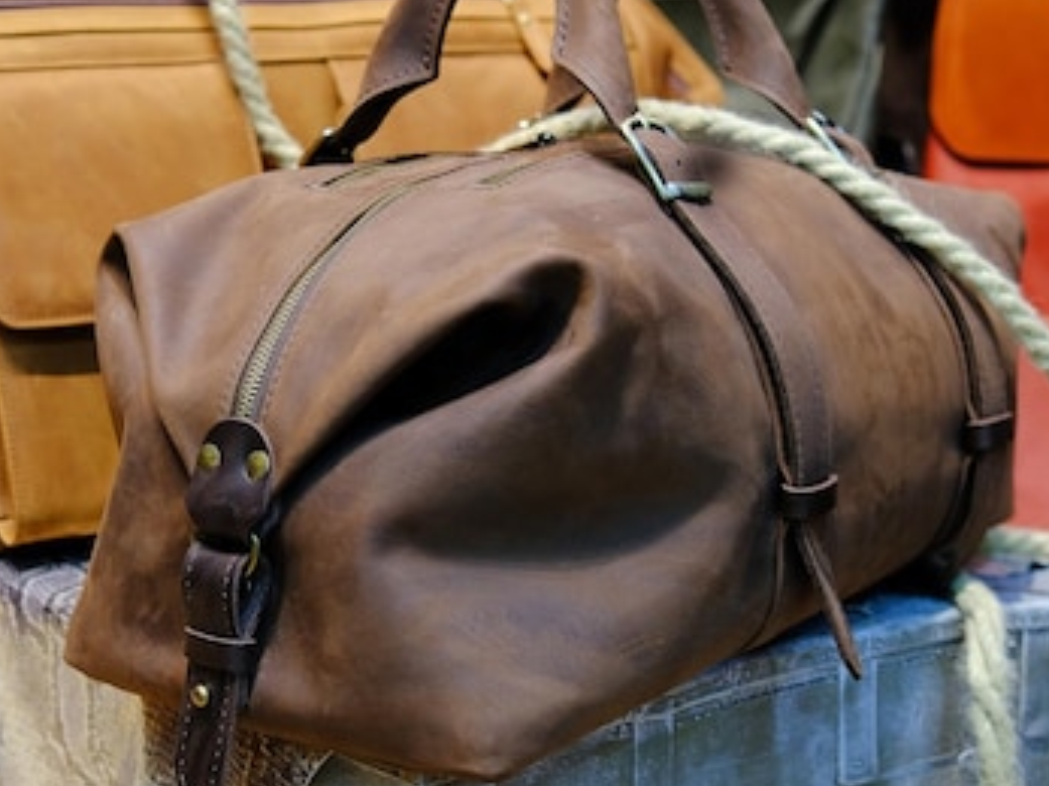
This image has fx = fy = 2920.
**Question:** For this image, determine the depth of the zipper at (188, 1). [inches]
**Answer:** about 63.8 inches

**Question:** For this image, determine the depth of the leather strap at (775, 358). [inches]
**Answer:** about 47.9 inches

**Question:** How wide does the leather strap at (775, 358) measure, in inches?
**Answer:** about 0.9 inches

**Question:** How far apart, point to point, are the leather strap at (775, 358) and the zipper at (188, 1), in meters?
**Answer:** about 0.506 meters

